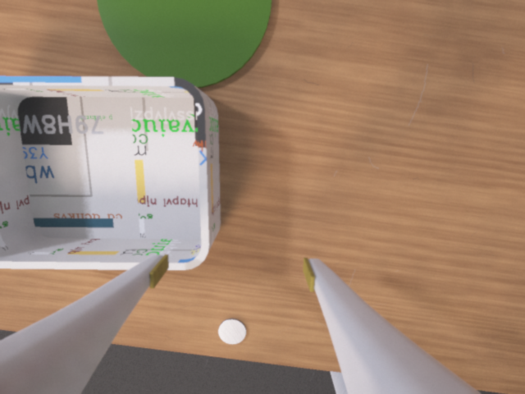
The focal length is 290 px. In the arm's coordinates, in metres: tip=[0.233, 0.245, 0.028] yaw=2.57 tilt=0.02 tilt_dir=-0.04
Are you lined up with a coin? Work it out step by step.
Coin: at (232, 331)
Going straight down, the gripper lands at: (243, 231)
Offset right in the image ≈ -0.007 m
Offset up in the image ≈ -0.077 m
Image right, in the arm's axes = (cos(yaw), sin(yaw)) = (cos(2.57), sin(2.57)) = (-0.841, 0.541)
Image up, in the arm's axes = (-sin(yaw), cos(yaw)) = (-0.541, -0.841)
Move = offset right × image right + offset up × image up = -0.007 × (-0.841, 0.541) + (-0.077) × (-0.541, -0.841) = (0.048, 0.061) m
Goal = tip + move = (0.233, 0.245) + (0.048, 0.061) = (0.281, 0.306) m
Distance to move = √(0.048² + 0.061²) = 0.078 m
Lined up (within 0.02 m)? 0.078 ≥ 0.02, so no
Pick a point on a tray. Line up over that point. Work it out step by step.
Tray: at (107, 172)
Going straight down, the gripper lands at: (243, 231)
Offset right in the image ≈ -0.091 m
Offset up in the image ≈ 0.039 m
Image right, in the arm's axes = (cos(yaw), sin(yaw)) = (cos(2.57), sin(2.57)) = (-0.841, 0.541)
Image up, in the arm's axes = (-sin(yaw), cos(yaw)) = (-0.541, -0.841)
Move = offset right × image right + offset up × image up = -0.091 × (-0.841, 0.541) + 0.039 × (-0.541, -0.841) = (0.055, -0.082) m
Goal = tip + move = (0.233, 0.245) + (0.055, -0.082) = (0.288, 0.163) m
Distance to move = √(0.055² + (-0.082)²) = 0.099 m
Already lined up (within 0.02 m)? 0.099 ≥ 0.02, so no
